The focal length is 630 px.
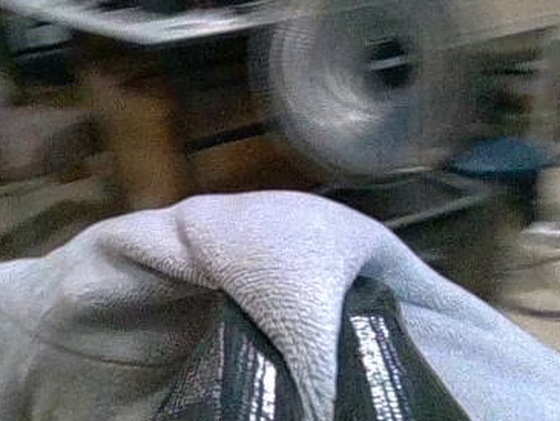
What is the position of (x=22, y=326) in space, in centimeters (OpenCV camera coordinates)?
(-6.3, 2.8, 14.8)

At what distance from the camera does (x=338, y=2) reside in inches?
40.34

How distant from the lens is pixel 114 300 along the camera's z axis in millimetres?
116

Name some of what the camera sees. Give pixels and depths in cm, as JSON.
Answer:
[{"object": "pillow", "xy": [250, 257], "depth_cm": 8.3}]

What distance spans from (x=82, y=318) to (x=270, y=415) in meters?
0.07

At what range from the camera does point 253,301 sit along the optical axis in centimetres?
7.6

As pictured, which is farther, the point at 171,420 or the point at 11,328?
the point at 11,328

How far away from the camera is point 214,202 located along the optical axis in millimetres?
120

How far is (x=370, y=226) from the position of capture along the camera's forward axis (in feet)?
0.36

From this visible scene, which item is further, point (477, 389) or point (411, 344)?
point (477, 389)

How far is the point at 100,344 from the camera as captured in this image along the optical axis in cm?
12.2

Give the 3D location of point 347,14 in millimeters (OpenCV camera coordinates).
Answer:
(109, -316, 1029)

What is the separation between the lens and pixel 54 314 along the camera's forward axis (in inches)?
5.26

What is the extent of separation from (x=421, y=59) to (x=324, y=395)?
1.04 m

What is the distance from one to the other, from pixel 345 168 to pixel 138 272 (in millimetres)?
959

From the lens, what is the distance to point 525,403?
115 millimetres

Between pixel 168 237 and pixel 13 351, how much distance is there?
0.07 meters
